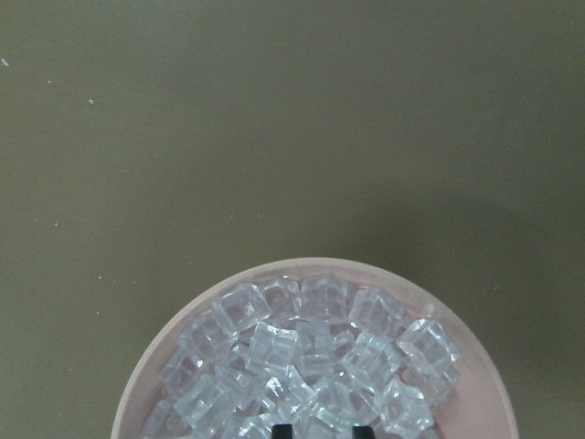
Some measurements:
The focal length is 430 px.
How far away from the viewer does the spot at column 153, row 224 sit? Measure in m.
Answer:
0.308 m.
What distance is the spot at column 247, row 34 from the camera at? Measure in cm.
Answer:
31.7 cm.
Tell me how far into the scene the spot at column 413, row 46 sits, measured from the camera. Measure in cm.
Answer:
31.8 cm.
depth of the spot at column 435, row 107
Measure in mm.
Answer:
316 mm.
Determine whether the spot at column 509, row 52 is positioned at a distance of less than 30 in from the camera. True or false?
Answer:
True.
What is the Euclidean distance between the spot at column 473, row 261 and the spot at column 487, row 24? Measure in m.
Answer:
0.179 m.
